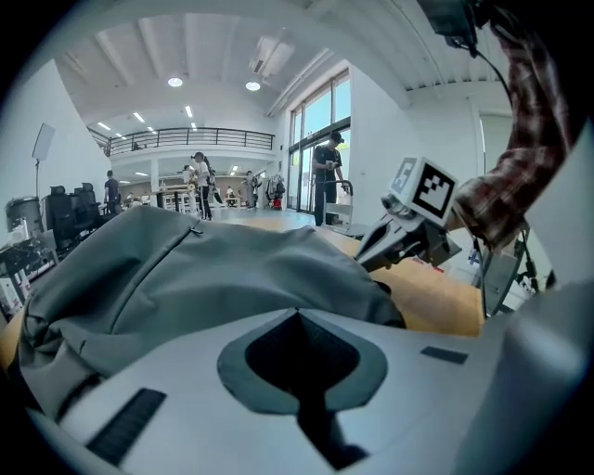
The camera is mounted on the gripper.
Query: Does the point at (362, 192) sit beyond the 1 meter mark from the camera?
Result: Yes
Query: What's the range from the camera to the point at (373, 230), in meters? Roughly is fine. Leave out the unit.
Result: 0.2
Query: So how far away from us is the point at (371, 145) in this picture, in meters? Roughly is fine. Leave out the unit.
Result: 2.3
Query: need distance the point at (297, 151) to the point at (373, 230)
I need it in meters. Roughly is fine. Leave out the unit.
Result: 5.8
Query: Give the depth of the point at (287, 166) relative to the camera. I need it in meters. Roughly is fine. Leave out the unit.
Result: 5.4
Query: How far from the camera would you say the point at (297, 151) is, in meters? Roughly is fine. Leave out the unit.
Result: 5.0
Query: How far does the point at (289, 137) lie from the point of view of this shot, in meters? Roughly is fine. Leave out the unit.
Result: 5.0
